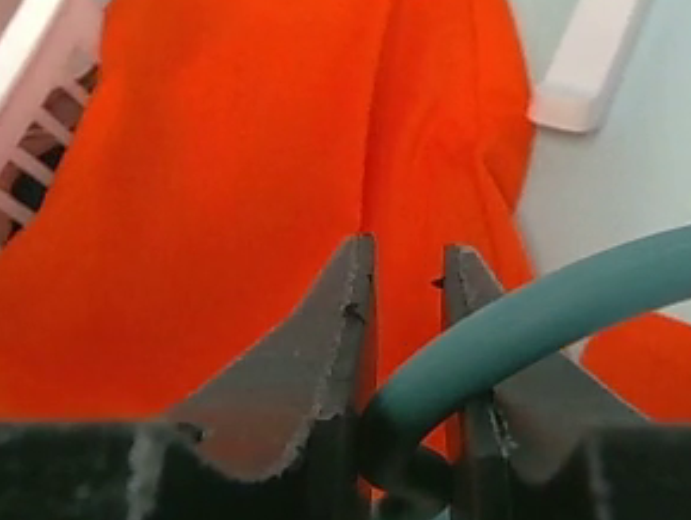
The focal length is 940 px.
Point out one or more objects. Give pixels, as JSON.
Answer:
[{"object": "teal plastic hanger", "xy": [658, 261]}]

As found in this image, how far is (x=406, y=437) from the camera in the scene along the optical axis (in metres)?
0.101

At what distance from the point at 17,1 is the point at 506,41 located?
0.236 meters

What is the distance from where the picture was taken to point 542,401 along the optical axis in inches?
3.38

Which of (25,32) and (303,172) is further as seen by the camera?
(303,172)

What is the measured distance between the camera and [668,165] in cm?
42.1

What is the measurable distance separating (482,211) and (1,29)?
0.239 meters

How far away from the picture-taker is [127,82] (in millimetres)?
443

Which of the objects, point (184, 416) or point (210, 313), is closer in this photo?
point (184, 416)

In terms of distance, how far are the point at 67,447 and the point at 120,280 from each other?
40.1cm

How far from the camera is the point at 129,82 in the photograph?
444 mm

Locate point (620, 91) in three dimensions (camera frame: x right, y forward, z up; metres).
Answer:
(0.135, 0.442, 0.082)

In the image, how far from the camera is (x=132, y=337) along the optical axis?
42.3 cm

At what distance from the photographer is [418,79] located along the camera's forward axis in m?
0.446

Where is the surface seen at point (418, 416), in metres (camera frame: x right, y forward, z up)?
(0.008, 0.099, -0.016)

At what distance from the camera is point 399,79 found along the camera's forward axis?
1.465 feet

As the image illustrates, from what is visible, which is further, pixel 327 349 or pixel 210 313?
pixel 210 313

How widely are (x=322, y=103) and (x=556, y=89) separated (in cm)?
11.2
